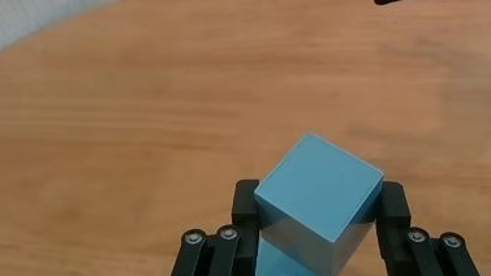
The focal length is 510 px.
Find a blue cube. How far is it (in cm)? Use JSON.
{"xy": [317, 198], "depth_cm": 15.8}
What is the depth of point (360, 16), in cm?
42.3
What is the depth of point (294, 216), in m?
0.154
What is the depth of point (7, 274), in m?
0.281
